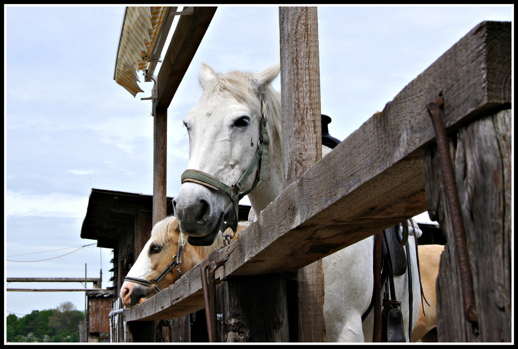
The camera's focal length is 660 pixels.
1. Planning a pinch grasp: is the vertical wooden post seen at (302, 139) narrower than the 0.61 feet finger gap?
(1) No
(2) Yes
2
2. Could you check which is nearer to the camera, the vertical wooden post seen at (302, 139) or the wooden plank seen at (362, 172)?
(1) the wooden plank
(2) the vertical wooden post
1
